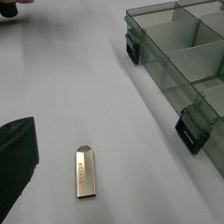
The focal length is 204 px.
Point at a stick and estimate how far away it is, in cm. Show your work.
Position in the image: (86, 171)
Edge pixels: (83, 146), (86, 196)
Size in pixels = √((86 - 83)² + (196 - 146)²) = 50 px
Real size ≈ 3.7 cm
Depth = focal length × real size / size in pixels = 204 × 3.7 / 50 = 15.1 cm
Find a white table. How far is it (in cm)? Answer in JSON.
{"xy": [61, 70], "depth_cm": 23.0}
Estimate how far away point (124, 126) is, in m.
0.176
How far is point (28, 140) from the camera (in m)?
0.077
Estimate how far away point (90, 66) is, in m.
0.233
